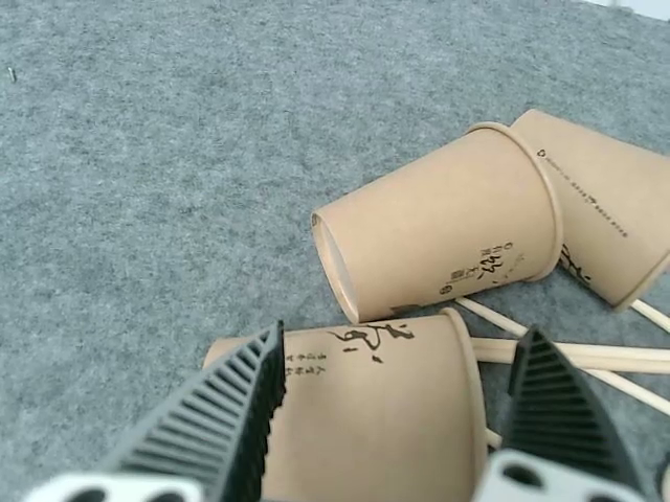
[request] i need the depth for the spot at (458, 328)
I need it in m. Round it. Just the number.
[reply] 0.15
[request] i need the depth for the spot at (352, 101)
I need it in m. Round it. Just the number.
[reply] 0.28
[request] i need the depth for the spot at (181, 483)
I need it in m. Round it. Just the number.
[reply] 0.07
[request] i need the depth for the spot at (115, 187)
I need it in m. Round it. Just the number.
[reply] 0.23
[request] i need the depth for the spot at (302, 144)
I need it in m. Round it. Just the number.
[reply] 0.26
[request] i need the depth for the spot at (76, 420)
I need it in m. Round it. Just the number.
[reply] 0.18
